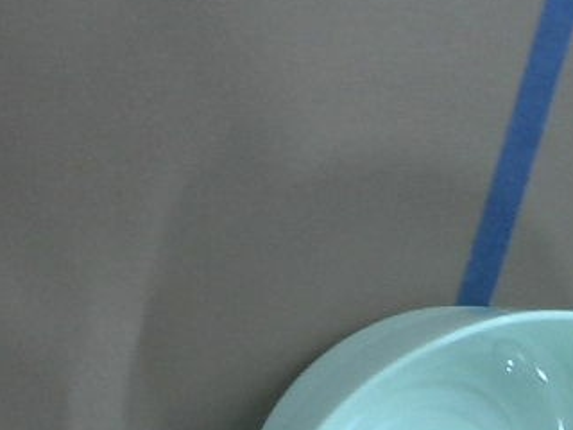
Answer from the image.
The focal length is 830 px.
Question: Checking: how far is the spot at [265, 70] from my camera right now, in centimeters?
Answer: about 20 centimeters

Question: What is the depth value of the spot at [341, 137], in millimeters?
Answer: about 204 millimeters

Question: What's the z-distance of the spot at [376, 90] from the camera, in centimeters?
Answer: about 20 centimeters

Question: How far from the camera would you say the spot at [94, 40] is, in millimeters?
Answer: about 184 millimeters

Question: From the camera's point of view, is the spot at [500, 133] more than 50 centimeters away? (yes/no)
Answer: no

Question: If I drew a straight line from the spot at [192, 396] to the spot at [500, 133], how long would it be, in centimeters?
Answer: about 10 centimeters

